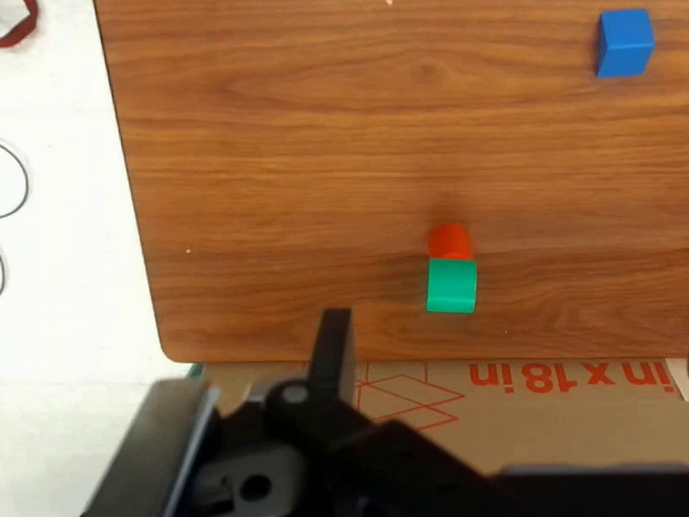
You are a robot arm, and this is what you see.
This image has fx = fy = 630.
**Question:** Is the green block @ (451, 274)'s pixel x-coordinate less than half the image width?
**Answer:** No.

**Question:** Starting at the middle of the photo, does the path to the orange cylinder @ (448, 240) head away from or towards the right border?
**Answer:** Towards.

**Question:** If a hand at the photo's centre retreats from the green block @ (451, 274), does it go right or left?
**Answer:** Left.

